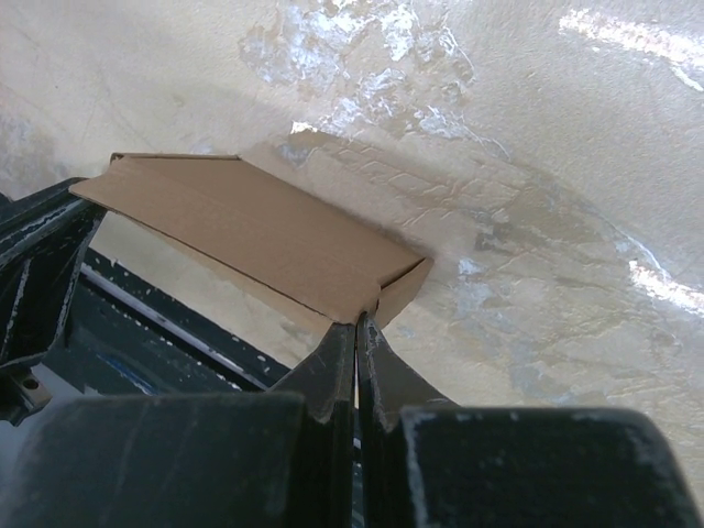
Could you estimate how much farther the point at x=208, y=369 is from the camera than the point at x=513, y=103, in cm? 15.0
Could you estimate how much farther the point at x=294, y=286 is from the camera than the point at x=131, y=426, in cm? 11.1
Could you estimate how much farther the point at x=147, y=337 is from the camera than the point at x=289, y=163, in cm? 11.3
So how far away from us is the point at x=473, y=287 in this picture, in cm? 21.9
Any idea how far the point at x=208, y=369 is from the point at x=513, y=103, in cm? 27.7
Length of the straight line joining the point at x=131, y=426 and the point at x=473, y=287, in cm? 20.1
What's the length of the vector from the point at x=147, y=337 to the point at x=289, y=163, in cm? 21.1
